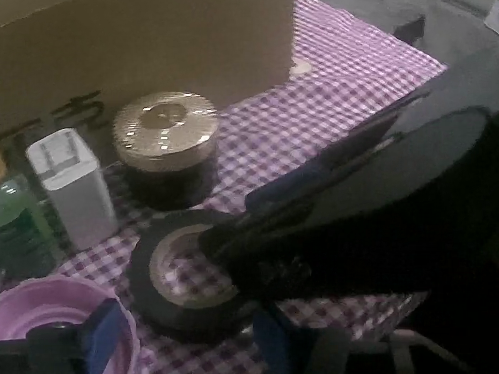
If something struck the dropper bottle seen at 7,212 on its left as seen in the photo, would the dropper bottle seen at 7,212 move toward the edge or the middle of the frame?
the middle
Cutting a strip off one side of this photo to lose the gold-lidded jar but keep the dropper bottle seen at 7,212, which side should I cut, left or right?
right
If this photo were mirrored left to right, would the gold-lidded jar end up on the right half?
yes
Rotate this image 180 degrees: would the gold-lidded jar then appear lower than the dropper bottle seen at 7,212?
yes
